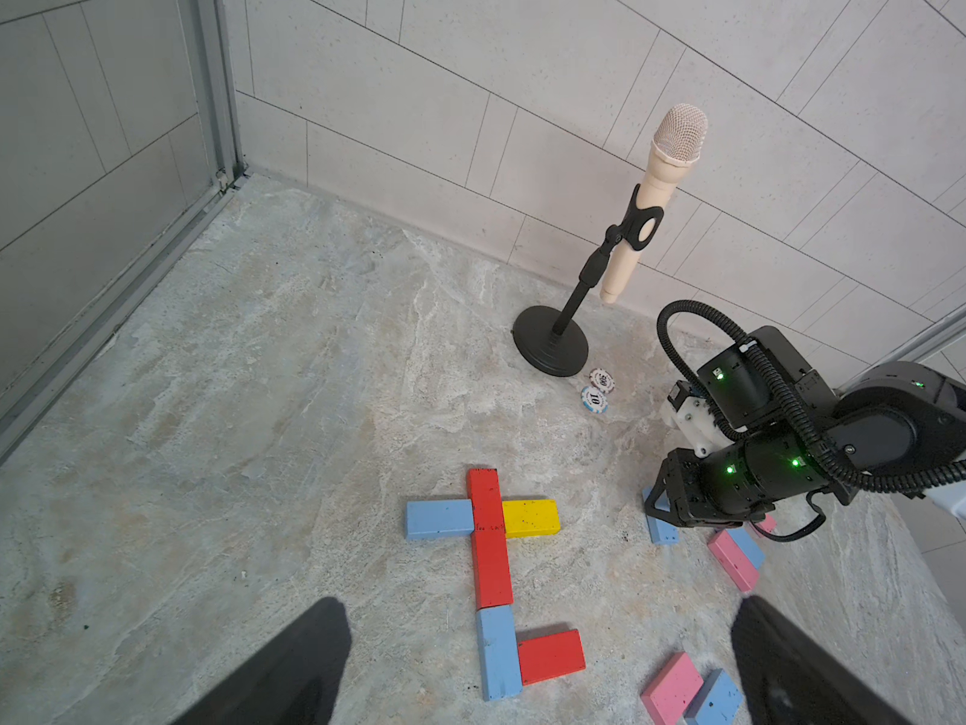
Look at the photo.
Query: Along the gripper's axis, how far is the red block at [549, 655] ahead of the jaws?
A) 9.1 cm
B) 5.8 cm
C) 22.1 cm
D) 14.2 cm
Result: D
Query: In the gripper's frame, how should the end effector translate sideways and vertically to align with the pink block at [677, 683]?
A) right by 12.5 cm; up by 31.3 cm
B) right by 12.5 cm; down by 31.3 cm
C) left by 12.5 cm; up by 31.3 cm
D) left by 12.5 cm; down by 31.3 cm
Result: B
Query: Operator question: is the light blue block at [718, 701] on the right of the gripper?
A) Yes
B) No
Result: A
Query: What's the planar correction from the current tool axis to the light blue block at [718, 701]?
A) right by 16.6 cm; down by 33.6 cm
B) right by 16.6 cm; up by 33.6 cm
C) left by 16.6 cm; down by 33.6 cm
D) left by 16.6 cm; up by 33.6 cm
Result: A
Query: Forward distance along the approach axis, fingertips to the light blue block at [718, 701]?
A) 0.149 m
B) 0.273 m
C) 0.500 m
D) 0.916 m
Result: A
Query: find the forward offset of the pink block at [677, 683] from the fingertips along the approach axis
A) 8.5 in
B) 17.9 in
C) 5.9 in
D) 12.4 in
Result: C
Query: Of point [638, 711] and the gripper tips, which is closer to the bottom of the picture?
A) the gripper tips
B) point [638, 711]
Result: B
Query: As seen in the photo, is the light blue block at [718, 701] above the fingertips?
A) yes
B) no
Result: B
